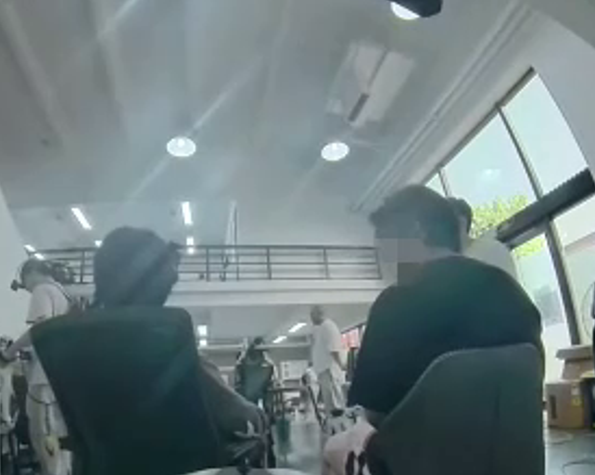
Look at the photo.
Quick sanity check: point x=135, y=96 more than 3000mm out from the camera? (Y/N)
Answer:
Y.
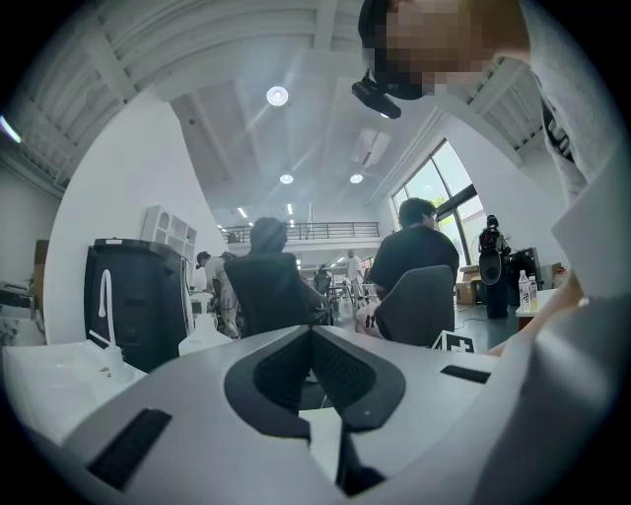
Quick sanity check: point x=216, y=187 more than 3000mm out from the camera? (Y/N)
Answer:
Y.
